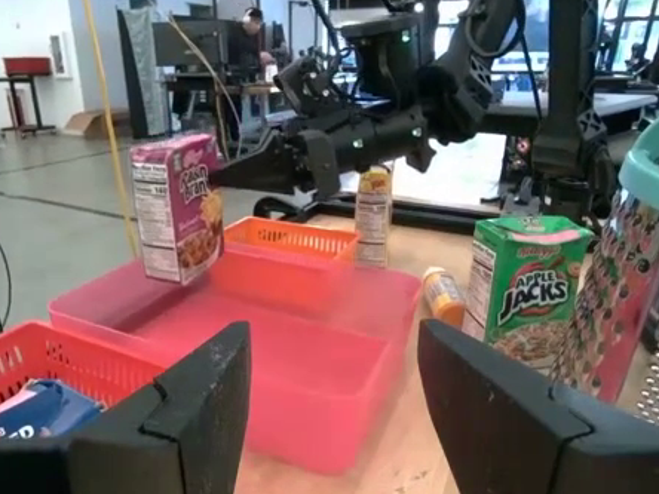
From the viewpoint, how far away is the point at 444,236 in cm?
71.6

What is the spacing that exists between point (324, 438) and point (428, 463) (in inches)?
3.05

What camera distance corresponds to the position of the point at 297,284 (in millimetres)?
461

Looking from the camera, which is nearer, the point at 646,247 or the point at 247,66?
the point at 646,247

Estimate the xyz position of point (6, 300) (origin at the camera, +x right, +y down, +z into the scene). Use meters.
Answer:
(-1.504, 0.249, 2.101)

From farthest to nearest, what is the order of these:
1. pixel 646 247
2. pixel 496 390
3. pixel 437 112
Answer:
pixel 437 112 → pixel 646 247 → pixel 496 390

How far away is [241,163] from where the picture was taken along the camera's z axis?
427 mm

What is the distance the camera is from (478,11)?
0.483 meters

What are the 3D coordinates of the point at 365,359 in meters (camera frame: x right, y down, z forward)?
(0.030, 0.096, 0.411)

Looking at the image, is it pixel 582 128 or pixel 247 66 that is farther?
pixel 247 66

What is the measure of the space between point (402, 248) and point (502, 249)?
0.995ft

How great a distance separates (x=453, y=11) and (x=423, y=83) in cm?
10.8

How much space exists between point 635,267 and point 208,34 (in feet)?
12.887

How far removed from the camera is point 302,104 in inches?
16.67

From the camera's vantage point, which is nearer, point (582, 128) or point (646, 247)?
point (646, 247)

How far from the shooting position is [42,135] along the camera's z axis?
5.737 metres

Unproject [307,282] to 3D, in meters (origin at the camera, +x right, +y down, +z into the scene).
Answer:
(-0.021, 0.034, 0.455)

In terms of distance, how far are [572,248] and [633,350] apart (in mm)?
140

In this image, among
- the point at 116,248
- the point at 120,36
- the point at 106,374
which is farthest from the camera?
the point at 120,36

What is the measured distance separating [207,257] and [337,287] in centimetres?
12.2

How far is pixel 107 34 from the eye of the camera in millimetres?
5065

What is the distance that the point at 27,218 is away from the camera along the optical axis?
3134 mm

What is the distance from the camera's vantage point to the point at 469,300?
413 mm
